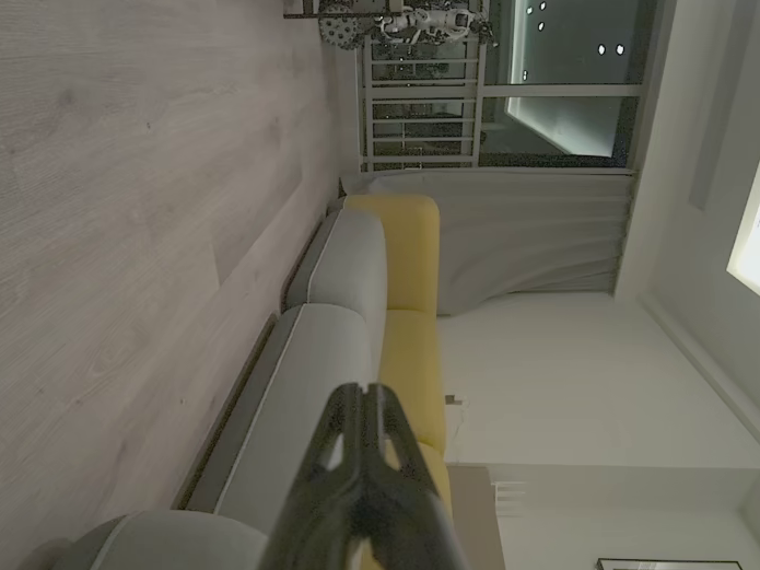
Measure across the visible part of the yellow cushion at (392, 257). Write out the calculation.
Physical size ≈ 64.1 cm
Edge pixels: (392, 195), (392, 307)
Size in the image = 307 - 195 = 112 px
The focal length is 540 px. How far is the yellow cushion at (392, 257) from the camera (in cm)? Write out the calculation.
Distance from the camera = focal length · physical size / size in the image = 540 · 64.1 / 112 = 309.1 cm
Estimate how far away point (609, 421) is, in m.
2.802
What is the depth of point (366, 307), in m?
2.024
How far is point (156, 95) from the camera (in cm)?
104.1
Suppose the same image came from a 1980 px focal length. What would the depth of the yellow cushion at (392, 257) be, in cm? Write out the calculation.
Distance from the camera = focal length · physical size / size in the image = 1980 · 64.1 / 112 = 1133.2 cm
